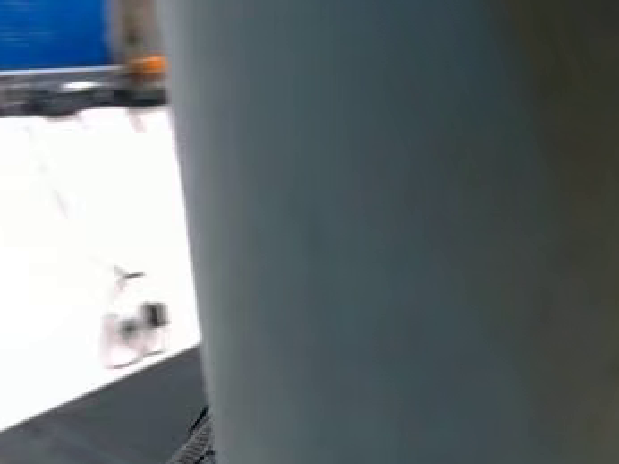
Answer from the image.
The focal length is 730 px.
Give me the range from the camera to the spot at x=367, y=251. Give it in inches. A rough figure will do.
About 2 in
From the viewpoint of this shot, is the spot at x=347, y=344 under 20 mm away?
No
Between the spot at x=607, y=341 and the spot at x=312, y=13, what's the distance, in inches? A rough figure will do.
About 1 in
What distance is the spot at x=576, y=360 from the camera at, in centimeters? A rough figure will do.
About 4 cm
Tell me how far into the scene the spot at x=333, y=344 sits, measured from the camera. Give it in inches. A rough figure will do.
About 2 in
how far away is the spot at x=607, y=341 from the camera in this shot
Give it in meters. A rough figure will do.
About 0.04 m
